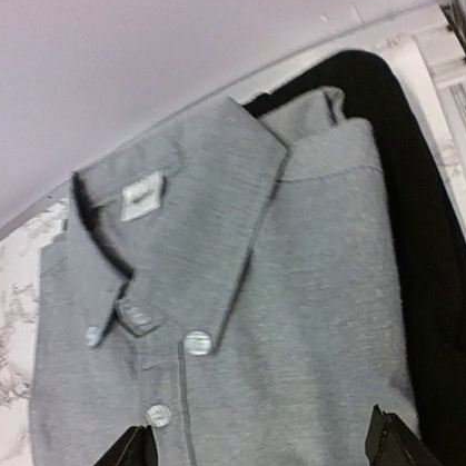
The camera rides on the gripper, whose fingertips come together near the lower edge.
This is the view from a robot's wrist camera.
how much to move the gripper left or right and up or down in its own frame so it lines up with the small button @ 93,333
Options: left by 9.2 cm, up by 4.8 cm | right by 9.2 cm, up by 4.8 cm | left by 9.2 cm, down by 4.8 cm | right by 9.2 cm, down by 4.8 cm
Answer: left by 9.2 cm, down by 4.8 cm
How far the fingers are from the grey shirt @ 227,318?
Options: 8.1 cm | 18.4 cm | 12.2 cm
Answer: 8.1 cm
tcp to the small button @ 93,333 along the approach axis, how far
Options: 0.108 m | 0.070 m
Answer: 0.108 m
